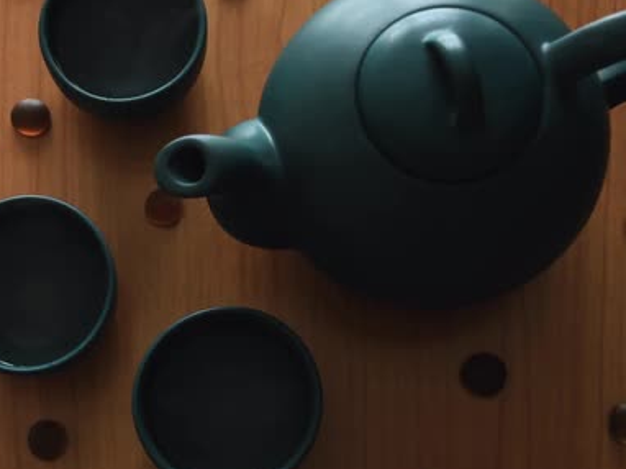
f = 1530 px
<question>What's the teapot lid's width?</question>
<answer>6.4 cm.</answer>
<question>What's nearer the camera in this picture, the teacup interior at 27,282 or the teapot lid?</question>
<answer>The teapot lid.</answer>
